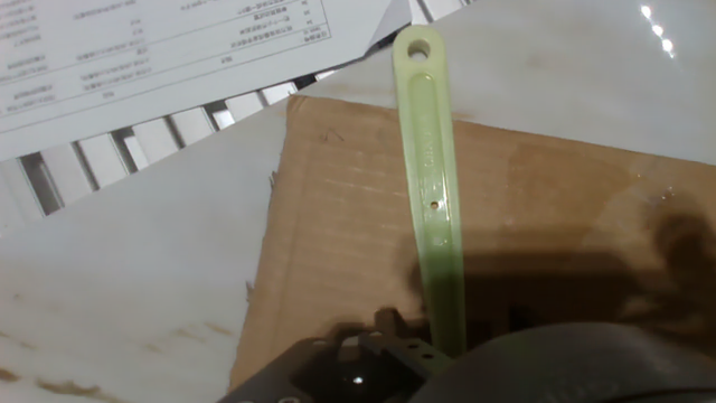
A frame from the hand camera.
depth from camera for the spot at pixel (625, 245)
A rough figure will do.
The depth of the spot at pixel (625, 245) is 23 cm.

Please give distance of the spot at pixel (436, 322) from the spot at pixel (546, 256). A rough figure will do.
The vector from the spot at pixel (436, 322) to the spot at pixel (546, 256) has a length of 6 cm.

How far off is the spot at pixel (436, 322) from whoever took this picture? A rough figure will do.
From the lens, the spot at pixel (436, 322) is about 23 cm away.

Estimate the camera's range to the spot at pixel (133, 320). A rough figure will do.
The spot at pixel (133, 320) sits 24 cm from the camera.

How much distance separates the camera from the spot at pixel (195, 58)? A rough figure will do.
From the lens, the spot at pixel (195, 58) is about 25 cm away.

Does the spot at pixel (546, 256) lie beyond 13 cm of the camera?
yes

